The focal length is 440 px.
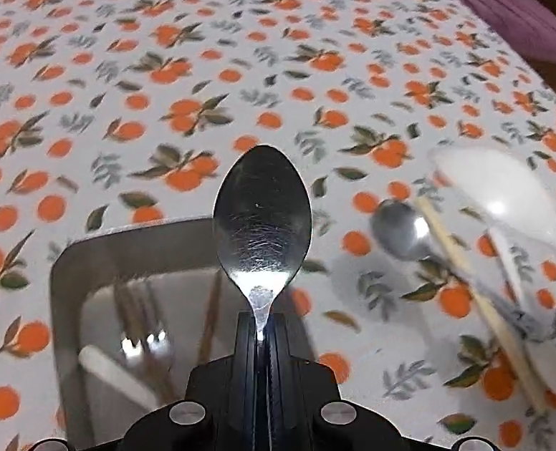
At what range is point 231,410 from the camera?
83mm

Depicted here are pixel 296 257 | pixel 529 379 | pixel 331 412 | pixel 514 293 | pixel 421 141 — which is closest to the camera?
pixel 331 412

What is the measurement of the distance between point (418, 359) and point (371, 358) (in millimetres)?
32

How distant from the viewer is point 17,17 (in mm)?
439

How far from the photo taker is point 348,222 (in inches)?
12.71

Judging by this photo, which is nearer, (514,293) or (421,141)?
(514,293)

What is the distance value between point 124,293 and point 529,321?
28.8cm

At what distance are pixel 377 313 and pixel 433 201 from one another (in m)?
0.120

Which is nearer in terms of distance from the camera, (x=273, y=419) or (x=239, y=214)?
(x=273, y=419)

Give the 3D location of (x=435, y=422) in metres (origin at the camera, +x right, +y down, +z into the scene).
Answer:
(0.098, 0.122, 0.241)

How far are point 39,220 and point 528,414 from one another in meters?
0.369

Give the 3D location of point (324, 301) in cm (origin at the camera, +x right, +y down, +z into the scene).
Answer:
(3.0, 4.9, 28.1)

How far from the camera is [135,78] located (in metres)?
0.386

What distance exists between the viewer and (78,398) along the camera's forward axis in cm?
20.1

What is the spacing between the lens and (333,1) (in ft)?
1.813

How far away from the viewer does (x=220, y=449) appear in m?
0.075

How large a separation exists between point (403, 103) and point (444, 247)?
0.176 meters

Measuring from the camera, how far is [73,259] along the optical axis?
0.220 metres

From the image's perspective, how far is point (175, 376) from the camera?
0.768ft

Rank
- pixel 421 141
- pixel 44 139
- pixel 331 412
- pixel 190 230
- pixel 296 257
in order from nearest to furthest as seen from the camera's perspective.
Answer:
1. pixel 331 412
2. pixel 296 257
3. pixel 190 230
4. pixel 44 139
5. pixel 421 141

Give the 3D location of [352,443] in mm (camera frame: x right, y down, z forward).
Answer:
(14, 39, 72)

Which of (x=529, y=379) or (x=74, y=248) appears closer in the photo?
(x=74, y=248)

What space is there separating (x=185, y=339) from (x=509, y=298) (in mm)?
238
